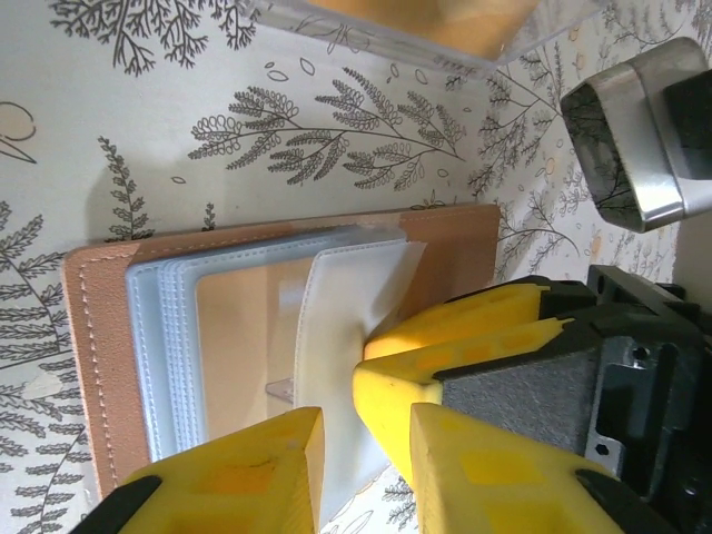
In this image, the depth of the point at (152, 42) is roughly 97mm.
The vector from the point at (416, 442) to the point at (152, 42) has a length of 105mm.
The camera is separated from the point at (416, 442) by 87mm.
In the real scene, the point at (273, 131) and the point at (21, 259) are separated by 67mm, point to point.
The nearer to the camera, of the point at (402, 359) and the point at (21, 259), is the point at (21, 259).
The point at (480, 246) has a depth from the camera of 195mm.
